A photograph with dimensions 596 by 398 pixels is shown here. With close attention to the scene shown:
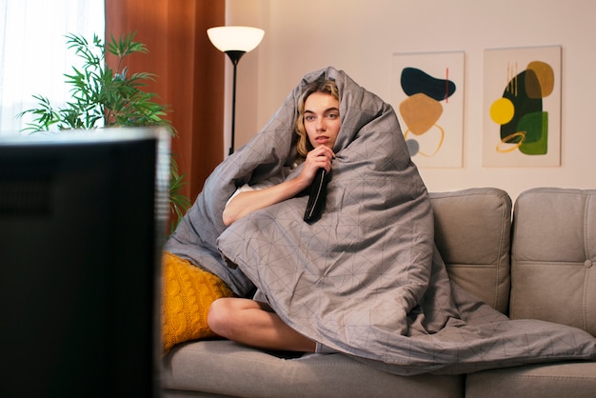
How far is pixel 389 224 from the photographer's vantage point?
2.29 m

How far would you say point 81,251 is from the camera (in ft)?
1.48

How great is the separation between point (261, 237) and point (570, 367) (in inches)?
36.2

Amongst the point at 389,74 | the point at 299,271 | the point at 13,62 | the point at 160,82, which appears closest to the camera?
the point at 299,271

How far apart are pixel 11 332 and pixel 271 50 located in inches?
183

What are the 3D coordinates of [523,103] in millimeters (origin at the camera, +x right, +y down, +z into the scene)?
(1356, -576, 4527)

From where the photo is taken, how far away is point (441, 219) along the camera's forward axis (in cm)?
246

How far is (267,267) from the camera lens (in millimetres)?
2156

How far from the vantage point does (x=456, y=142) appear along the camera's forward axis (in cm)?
461

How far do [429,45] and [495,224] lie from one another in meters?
2.53

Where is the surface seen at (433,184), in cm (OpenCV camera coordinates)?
(84, -9, 465)

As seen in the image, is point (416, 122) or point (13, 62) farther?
point (416, 122)

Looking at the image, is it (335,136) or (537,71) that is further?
(537,71)

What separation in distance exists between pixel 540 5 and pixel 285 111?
8.60 ft

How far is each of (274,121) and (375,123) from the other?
34 centimetres

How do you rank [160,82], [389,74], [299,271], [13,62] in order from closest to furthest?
[299,271], [13,62], [160,82], [389,74]

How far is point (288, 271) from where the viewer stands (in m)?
2.16

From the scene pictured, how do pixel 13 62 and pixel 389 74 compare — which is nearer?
pixel 13 62

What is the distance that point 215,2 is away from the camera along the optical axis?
15.2 feet

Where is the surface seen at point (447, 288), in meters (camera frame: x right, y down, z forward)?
(0.45, 0.27, 2.26)

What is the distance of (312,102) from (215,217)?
0.51 meters

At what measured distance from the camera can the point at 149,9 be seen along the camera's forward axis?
3945 millimetres

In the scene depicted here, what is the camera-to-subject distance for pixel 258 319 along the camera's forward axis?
6.90ft
